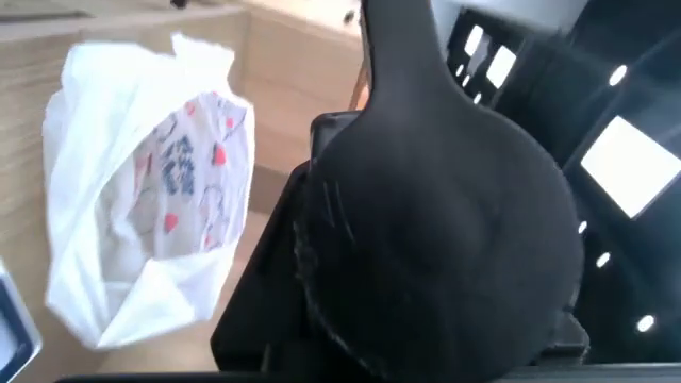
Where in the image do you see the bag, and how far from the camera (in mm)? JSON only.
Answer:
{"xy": [149, 225], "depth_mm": 508}

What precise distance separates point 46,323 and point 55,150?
0.747ft

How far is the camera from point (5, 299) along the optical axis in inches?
9.69

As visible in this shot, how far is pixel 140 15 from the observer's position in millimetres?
403

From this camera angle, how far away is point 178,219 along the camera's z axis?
1.707 ft

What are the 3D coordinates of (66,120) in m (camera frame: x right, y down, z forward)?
(-0.228, -0.056, 0.286)

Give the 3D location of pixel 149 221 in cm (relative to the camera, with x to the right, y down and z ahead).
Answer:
(-28.1, 4.9, 50.7)

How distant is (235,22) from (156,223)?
393 mm

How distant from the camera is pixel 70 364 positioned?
1.507 feet

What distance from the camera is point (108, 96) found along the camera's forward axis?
0.280 m

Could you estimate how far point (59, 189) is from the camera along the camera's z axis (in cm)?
29.2

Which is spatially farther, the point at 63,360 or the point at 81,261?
the point at 63,360

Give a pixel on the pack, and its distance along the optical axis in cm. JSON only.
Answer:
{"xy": [183, 181], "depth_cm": 50.7}

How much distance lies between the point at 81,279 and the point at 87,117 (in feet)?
0.572

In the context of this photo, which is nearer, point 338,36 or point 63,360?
point 63,360

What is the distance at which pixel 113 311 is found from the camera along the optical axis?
38.8 centimetres

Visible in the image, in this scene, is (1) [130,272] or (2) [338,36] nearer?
(1) [130,272]

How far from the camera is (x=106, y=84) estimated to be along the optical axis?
11.03 inches

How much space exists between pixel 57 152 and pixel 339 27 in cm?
57.4
